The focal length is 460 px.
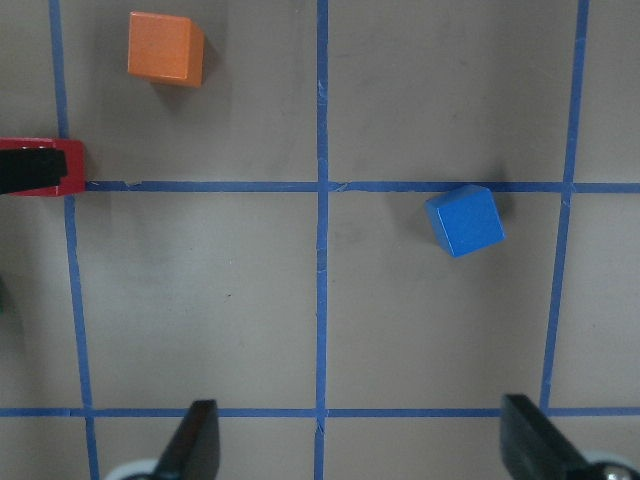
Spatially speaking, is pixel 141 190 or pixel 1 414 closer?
pixel 141 190

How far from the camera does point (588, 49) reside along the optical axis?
0.429 metres

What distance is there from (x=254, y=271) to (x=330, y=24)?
24.5 centimetres

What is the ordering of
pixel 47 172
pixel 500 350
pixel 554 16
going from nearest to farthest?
pixel 47 172 < pixel 554 16 < pixel 500 350

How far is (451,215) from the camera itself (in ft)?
1.321

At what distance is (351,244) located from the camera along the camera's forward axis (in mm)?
460

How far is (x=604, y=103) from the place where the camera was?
1.437ft

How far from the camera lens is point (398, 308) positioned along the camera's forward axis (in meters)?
0.473

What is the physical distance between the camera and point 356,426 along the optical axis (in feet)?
1.629

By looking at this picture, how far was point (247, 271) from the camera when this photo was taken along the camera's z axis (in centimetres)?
46.4

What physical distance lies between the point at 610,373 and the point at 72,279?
0.567 metres

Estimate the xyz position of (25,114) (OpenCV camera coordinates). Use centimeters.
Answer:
(-28.4, -11.6, 43.4)

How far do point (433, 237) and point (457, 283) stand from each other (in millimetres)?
54

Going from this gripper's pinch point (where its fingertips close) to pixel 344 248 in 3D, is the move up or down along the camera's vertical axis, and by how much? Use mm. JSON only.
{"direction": "up", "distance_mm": 48}

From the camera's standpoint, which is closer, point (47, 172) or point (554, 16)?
point (47, 172)

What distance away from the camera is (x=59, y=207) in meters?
0.450

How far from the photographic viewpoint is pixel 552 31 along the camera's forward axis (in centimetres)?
42.6

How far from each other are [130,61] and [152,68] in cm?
1.9

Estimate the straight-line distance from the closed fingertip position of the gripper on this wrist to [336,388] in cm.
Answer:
34.4

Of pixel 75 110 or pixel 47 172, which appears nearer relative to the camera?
pixel 47 172

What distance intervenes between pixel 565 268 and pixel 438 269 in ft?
0.423

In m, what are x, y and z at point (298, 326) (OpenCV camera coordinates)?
(-0.028, 0.092, 0.475)

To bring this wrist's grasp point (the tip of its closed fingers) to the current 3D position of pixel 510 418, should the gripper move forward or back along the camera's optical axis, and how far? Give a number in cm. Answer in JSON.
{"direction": "back", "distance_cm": 2.2}

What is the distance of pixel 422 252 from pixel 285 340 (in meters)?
0.167

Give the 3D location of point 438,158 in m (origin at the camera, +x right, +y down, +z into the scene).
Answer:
(0.108, -0.076, 0.446)

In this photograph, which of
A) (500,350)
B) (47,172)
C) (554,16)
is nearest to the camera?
(47,172)

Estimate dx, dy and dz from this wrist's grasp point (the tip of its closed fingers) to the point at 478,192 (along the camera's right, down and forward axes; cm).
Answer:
(12.1, -9.9, 24.2)
